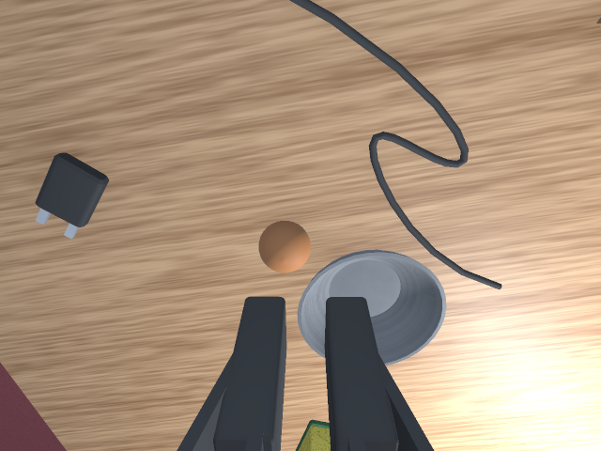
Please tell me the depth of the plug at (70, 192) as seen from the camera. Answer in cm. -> approximately 26.9 centimeters
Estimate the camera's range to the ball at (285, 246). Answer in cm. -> approximately 26.5 centimeters
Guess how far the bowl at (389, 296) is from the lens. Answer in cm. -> approximately 32.7 centimeters
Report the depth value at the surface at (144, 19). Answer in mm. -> approximately 232 millimeters
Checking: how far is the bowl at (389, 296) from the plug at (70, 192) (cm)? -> approximately 26.5 centimeters
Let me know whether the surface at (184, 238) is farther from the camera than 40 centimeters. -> nope
